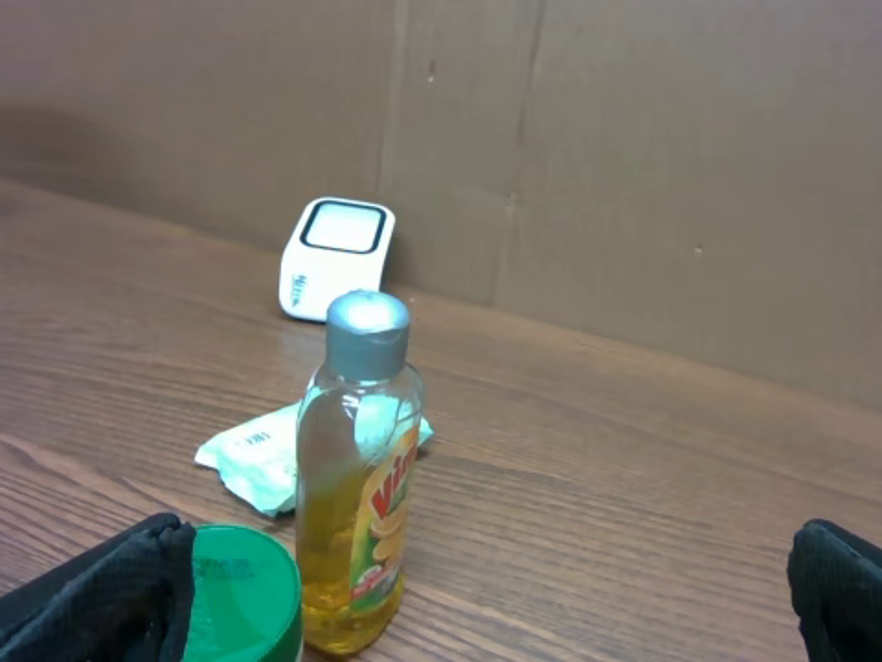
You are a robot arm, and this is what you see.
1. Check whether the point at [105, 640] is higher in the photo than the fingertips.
No.
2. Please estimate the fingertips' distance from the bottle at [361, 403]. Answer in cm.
Approx. 14.0 cm.
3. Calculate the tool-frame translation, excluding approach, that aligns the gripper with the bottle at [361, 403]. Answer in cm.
Left 5.5 cm, down 4.8 cm.
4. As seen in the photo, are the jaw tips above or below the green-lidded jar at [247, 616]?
Above.
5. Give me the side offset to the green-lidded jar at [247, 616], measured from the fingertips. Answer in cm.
Left 8.3 cm.
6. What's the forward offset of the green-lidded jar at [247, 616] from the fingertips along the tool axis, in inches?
Approx. 2.4 in.
